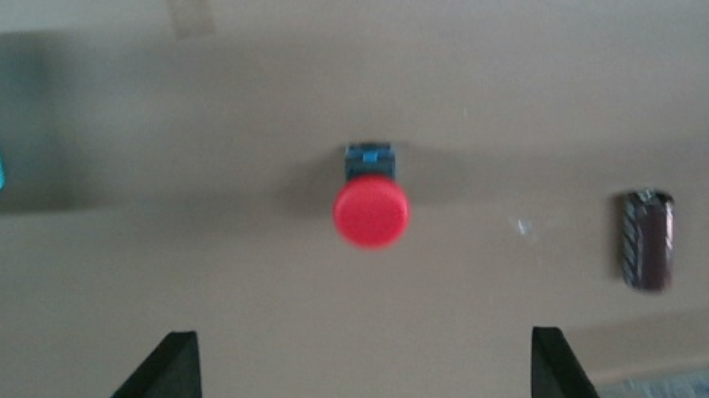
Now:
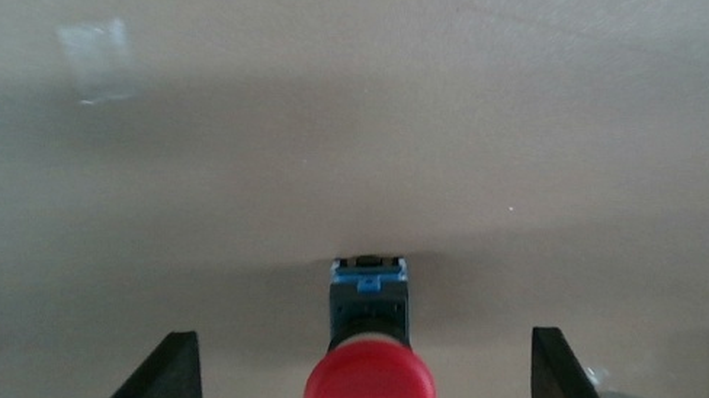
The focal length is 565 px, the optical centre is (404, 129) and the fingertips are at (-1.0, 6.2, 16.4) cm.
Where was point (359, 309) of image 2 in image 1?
[363, 170]
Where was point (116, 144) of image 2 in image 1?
[201, 69]
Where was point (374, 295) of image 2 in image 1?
[373, 164]
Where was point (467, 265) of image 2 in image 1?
[435, 151]
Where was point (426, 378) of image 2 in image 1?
[404, 201]
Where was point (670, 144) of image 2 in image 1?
[574, 70]
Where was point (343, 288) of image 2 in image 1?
[353, 160]
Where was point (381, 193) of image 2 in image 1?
[378, 101]
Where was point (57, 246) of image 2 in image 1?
[162, 138]
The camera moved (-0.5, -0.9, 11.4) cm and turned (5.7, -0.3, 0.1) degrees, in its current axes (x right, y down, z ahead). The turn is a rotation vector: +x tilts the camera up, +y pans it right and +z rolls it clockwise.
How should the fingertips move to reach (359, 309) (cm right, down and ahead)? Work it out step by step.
Same point in image 1: (363, 170)
Lens distortion: small
With the camera's turn undone = (363, 170) rotated by (-5.7, 0.3, -0.1) degrees = (366, 227)
Parallax in y = 227 − 309 = -82 px
Pixels from centre = 227 − 129 = 98 px
Depth = (focal length × move down − pixels from centre × move ahead) ÷ parallax = (565 × (-0.9) − 98 × 11.4) ÷ (-82) = (-508.5 − 1117.2) ÷ (-82) = -1625.7 ÷ (-82) = 19.8 cm
Right of the camera = (x − centre x) × depth ÷ focal length = (359 − 404) × 19.8 ÷ 565 = -1.6 cm
Down from the camera = (y − centre y) × depth ÷ focal length = (309 − 129) × 19.8 ÷ 565 = 6.3 cm
From the fingertips = (right, down, depth) − fingertips = (-1.6, 6.3, 19.8) − (-1.0, 6.2, 16.4) = (-0.6, 0.1, 3.4) cm
Would closing now pinch that exact spot? no
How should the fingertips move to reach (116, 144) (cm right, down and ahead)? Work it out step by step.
Same point in image 1: (201, 69)
Lens distortion: small
With the camera's turn undone = (201, 69) rotated by (-5.7, 0.3, -0.1) degrees = (205, 126)
Parallax in x = 205 − 116 = 89 px
Pixels from centre = 205 − 404 = -199 px
Depth = (focal length × move right − pixels from centre × move ahead) ÷ parallax = (565 × (-0.5) − (-199) × 11.4) ÷ 89 = (-282.5 − (-2268.6)) ÷ 89 = 1986.1 ÷ 89 = 22.3 cm
Right of the camera = (x − centre x) × depth ÷ focal length = (116 − 404) × 22.3 ÷ 565 = -11.4 cm
Down from the camera = (y − centre y) × depth ÷ focal length = (144 − 129) × 22.3 ÷ 565 = 0.6 cm
From the fingertips = (right, down, depth) − fingertips = (-11.4, 0.6, 22.3) − (-1.0, 6.2, 16.4) = (-10.4, -5.6, 5.9) cm
Would closing now pinch that exact spot? no
